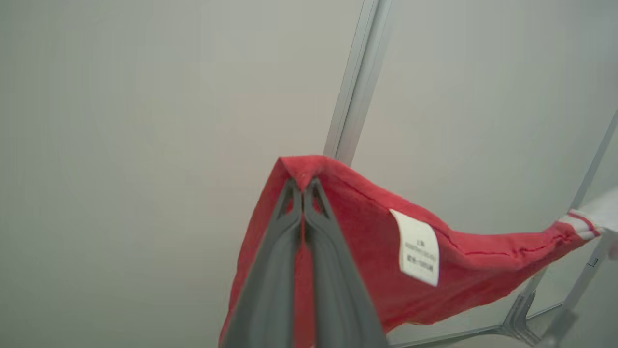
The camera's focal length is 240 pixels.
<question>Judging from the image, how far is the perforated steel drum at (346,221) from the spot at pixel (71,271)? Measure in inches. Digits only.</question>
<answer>no perforated steel drum in view</answer>
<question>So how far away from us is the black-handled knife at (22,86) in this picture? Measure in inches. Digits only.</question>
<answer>black-handled knife not found</answer>
